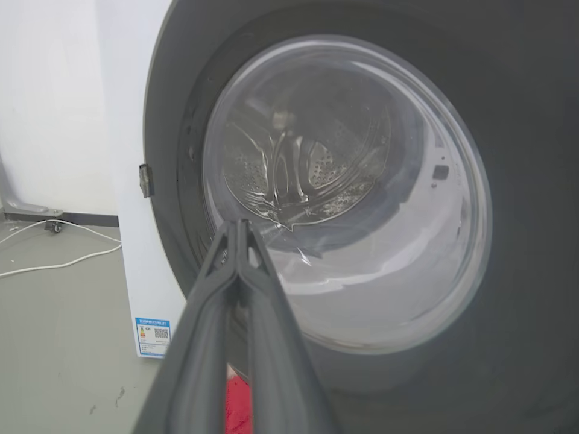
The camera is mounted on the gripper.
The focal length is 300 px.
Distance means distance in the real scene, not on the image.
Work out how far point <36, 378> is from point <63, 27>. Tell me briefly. Around 94.5 centimeters.
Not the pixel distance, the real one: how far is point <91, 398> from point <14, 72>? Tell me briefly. The distance is about 99.7 centimeters.
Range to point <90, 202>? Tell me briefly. Maybe 104.0 centimeters.
